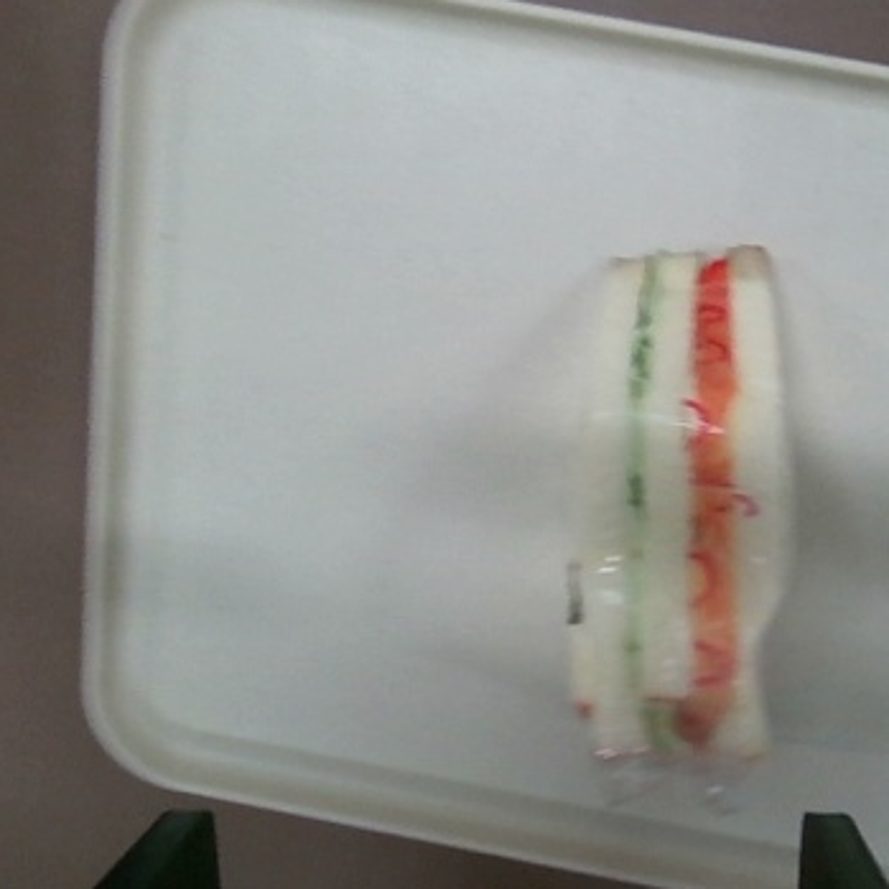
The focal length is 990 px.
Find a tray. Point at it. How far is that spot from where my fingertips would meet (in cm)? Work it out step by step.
Where the fingertips would meet: at (517, 826), depth ≈ 16.3 cm
Tray: at (304, 268), depth ≈ 30.4 cm
Forward = object depth − fingertip depth = 30.4 − 16.3 = 14.1 cm
Right of the fingertips ≈ -7.6 cm
Down from the fingertips ≈ -12.7 cm
Total distance = √(forward² + right² + down²) = √(14.1² + (-7.6)² + (-12.7)²) = 20.4 cm
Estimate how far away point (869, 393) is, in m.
0.298
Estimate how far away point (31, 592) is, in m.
0.341
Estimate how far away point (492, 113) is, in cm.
28.7
